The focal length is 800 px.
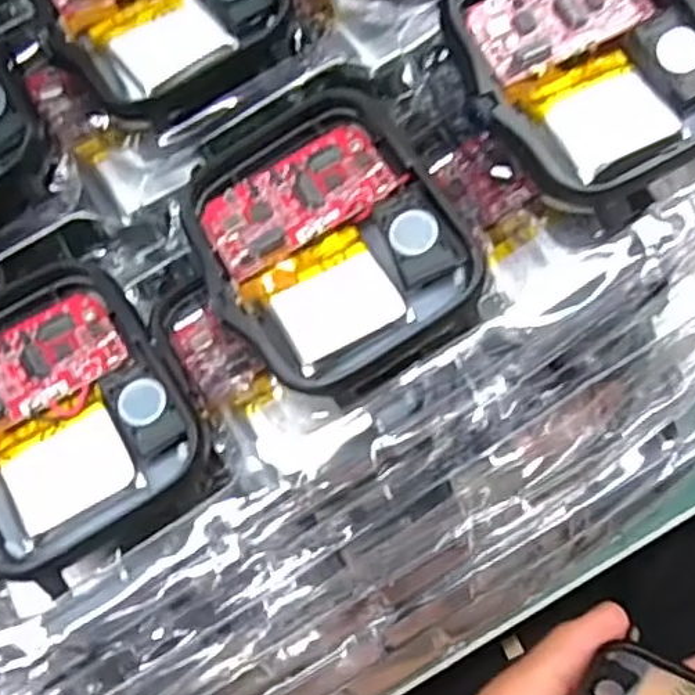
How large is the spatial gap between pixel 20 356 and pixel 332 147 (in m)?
0.060

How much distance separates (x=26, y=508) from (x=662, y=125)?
113 mm

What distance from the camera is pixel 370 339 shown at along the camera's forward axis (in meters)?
0.122

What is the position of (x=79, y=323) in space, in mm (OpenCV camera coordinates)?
(-43, -4, 128)

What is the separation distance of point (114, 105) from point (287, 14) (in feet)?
0.109

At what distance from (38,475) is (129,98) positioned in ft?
0.207

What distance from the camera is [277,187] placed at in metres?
0.130

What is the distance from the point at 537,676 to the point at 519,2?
0.165m

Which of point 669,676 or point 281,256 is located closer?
point 281,256

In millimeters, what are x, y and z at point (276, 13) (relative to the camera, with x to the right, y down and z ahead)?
(-12, -57, 140)

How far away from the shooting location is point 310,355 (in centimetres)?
12.2

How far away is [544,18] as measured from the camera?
5.14 inches

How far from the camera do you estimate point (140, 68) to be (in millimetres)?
137

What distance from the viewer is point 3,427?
120 mm

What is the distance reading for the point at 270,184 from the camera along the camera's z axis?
5.15 inches

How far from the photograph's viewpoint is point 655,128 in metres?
0.127

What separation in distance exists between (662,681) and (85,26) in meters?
0.204

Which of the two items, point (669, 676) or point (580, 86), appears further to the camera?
point (669, 676)

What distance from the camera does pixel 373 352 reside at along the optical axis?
0.122 metres

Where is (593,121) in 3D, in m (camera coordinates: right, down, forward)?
(0.038, -0.035, 0.128)
